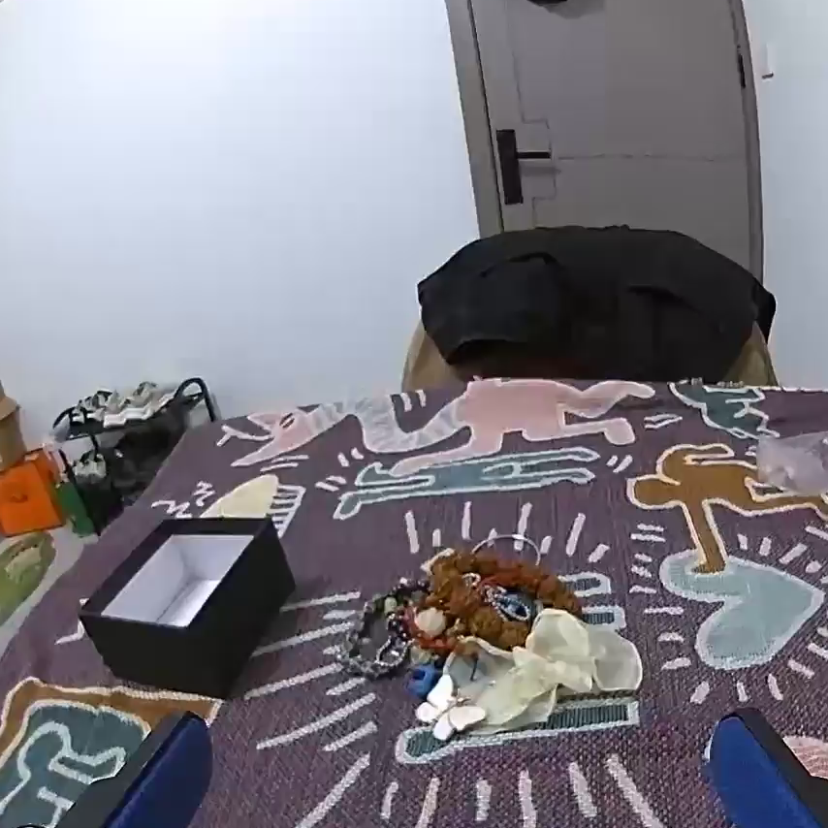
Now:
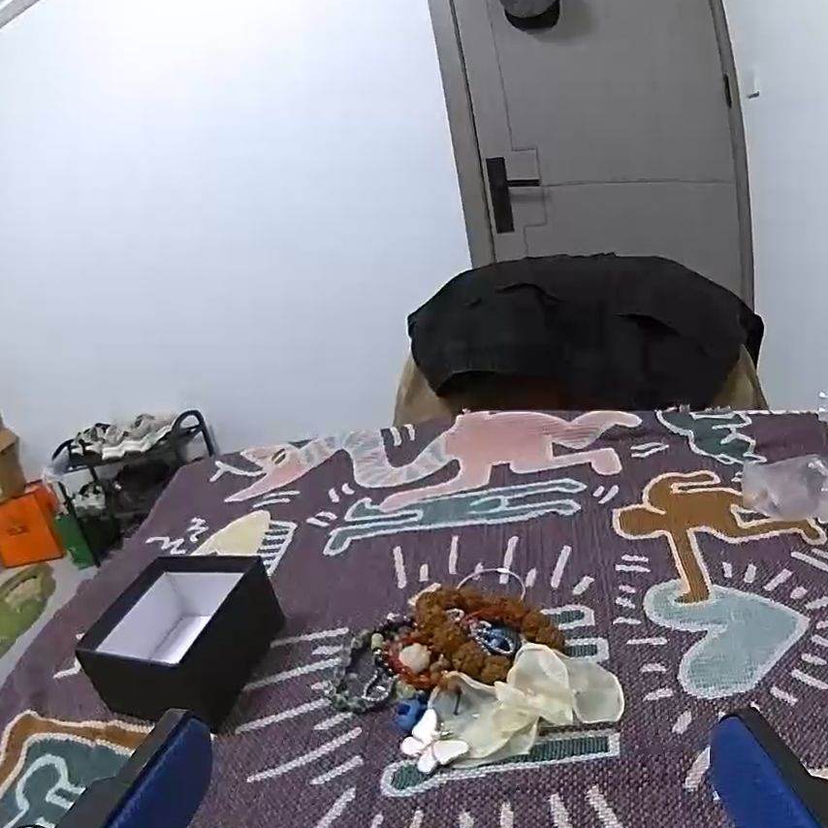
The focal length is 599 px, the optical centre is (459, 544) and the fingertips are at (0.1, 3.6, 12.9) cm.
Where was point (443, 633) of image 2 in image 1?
[460, 598]
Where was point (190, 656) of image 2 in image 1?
[199, 620]
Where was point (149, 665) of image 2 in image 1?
[157, 628]
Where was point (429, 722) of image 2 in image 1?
[444, 688]
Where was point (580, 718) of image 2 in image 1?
[599, 686]
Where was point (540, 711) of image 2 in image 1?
[560, 677]
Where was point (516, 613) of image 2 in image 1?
[532, 579]
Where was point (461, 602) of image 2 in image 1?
[477, 567]
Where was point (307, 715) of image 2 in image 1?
[319, 680]
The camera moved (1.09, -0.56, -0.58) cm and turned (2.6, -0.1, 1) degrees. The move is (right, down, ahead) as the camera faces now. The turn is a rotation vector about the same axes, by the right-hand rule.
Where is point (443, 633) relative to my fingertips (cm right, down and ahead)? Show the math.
Same point in image 1: (460, 598)
Lens distortion: small
Without the rotation = (460, 598) rotated by (-2.6, 0.1, -1) degrees = (462, 625)
Parallax in x = 462 - 443 = 19 px
Pixels from centre = 462 - 459 = 3 px
Depth = (focal length * move right - pixels from centre * move ahead) / parallax = (599 * 1.09 - 3 * (-0.58)) / 19 = (652.91 - (-1.74)) / 19 = 654.65 / 19 = 34.5 cm
Right of the camera = (x - centre x) * depth / focal length = (443 - 459) * 34.5 / 599 = -0.9 cm
Down from the camera = (y - centre y) * depth / focal length = (633 - 544) * 34.5 / 599 = 5.1 cm
From the fingertips = (right, down, depth) - fingertips = (-0.9, 5.1, 34.5) - (0.1, 3.6, 12.9) = (-1.0, 1.5, 21.6) cm
Would the fingertips close on that exact spot? no
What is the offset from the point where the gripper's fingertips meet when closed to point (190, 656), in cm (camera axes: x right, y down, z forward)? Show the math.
Same point in image 1: (199, 620)
Lens distortion: too large to triangulate
Estimated depth ~ 32.0 cm
Right of the camera ~ -15.7 cm
Down from the camera ~ 6.6 cm
From the fingertips = (right, down, depth) - fingertips = (-15.7, 6.6, 32.0) - (0.1, 3.6, 12.9) = (-15.8, 3.0, 19.1) cm
Would the fingertips close on that exact spot? no
